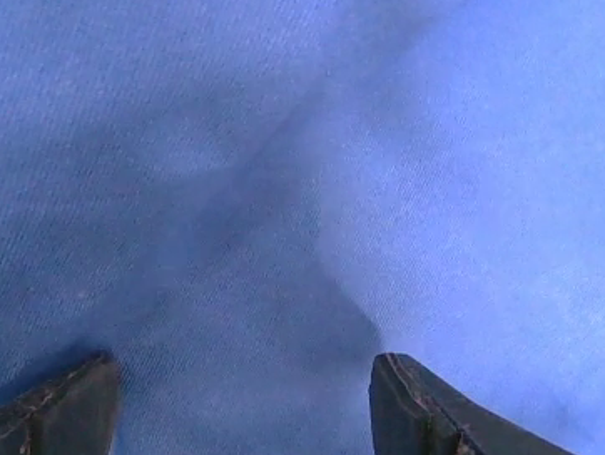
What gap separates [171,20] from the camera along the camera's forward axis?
0.13 meters

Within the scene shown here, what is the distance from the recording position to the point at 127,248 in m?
0.13

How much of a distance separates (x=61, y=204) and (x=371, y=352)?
7.9cm

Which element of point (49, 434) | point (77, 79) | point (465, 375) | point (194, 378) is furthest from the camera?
point (465, 375)

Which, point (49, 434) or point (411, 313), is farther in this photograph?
point (411, 313)

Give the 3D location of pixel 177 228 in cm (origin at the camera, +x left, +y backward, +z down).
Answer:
(2.6, -13.7, 0.0)

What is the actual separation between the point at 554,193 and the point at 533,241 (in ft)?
0.04

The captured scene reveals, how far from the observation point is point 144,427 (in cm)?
14.4

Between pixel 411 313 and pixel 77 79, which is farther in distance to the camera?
pixel 411 313

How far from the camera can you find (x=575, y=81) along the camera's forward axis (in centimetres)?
15.6

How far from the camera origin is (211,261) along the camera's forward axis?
0.14 m

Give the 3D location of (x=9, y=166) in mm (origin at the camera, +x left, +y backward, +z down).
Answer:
(55, -122, -11)

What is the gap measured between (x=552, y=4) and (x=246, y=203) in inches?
3.14

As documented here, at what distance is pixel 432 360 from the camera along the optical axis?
0.16 m

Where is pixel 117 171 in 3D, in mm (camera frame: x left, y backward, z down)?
(36, -129, -11)

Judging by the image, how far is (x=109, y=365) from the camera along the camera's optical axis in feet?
0.45

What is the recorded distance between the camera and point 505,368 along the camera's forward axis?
0.561 ft

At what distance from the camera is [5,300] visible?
12.8 cm

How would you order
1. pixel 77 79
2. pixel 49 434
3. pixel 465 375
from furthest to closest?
pixel 465 375 > pixel 77 79 > pixel 49 434

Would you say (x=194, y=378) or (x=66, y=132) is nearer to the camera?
(x=66, y=132)

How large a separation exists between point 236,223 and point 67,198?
0.04 meters

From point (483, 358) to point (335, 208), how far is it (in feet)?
0.19

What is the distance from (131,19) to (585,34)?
0.327 ft
